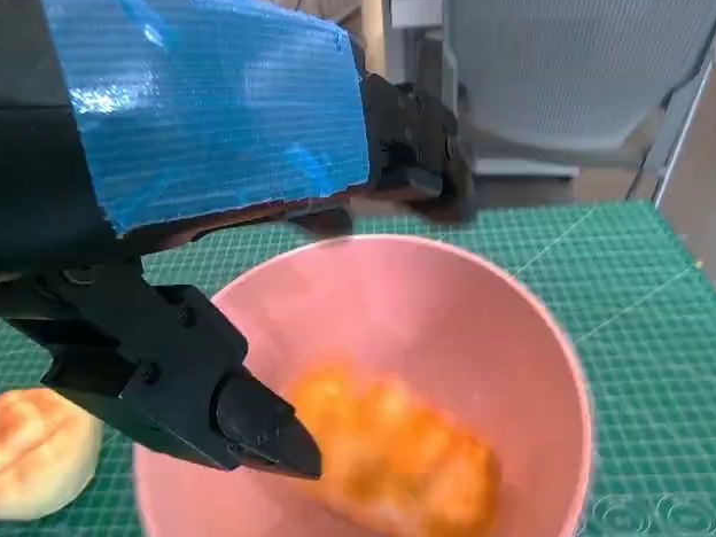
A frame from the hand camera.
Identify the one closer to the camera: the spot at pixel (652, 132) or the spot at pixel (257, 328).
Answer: The spot at pixel (257, 328)
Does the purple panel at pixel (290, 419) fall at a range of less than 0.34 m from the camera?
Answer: The camera can't see the purple panel from here.
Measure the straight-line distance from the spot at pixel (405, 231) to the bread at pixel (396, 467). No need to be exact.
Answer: 0.24 m
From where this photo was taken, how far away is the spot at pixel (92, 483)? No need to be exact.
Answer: 0.28 m
